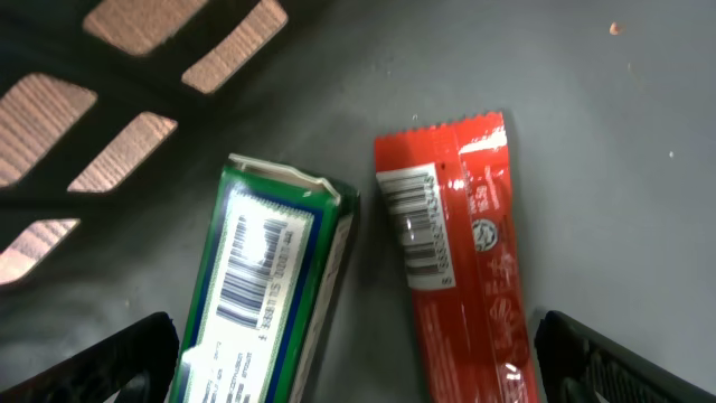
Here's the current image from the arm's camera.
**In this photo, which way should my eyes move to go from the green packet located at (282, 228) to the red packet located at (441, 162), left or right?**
right

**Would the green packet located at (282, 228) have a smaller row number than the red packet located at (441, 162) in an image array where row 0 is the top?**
no

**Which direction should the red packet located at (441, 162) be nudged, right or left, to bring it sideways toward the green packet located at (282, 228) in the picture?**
left

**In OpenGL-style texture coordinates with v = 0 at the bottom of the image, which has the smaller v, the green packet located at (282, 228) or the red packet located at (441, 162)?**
the green packet

